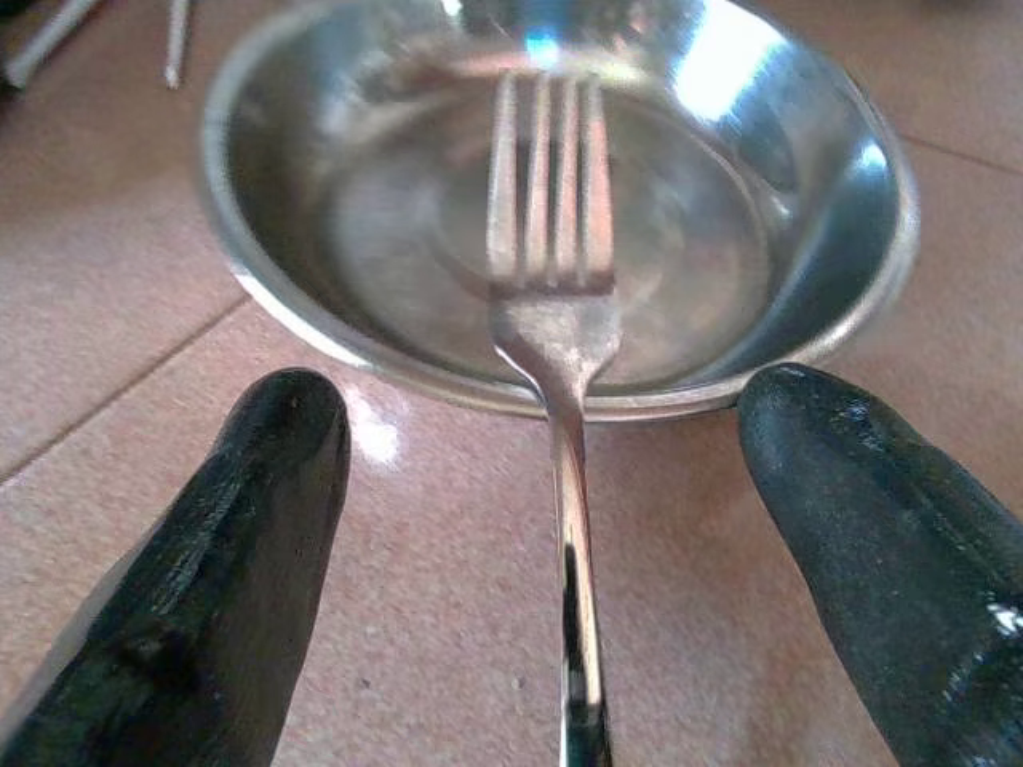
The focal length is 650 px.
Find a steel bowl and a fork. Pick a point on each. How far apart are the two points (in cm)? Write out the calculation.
Steel bowl: at (764, 192), depth ≈ 18.1 cm
Fork: at (555, 323), depth ≈ 12.4 cm
Gap in the image plane ≈ 7.5 cm
Depth gap = 18.1 − 12.4 = 5.7 cm
Distance = √(gap in the image plane² + depth gap²) = √(7.5² + 5.7²) = 9.4 cm
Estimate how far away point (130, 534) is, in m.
0.130
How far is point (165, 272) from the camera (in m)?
0.172
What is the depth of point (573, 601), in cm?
9.4
